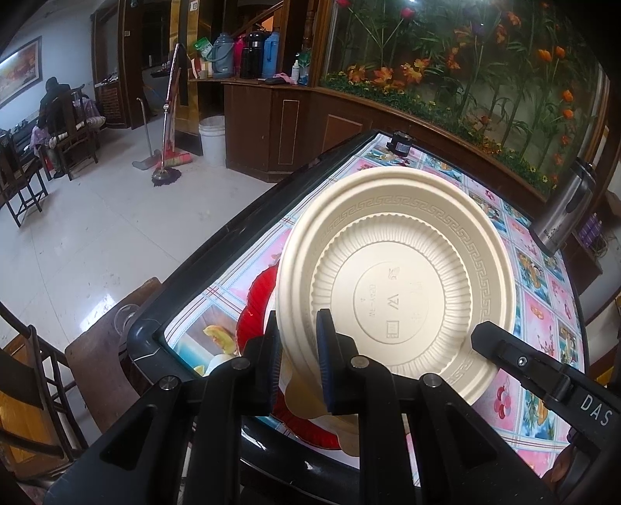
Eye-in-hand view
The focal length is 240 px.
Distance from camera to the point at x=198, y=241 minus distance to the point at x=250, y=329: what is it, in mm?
approx. 1098 mm
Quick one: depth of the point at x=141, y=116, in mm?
approx. 2530 mm
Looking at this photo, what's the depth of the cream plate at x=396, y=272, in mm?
approx. 151 mm
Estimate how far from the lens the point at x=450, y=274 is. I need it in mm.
approx. 143 mm
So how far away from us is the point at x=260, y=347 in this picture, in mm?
approx. 89 mm
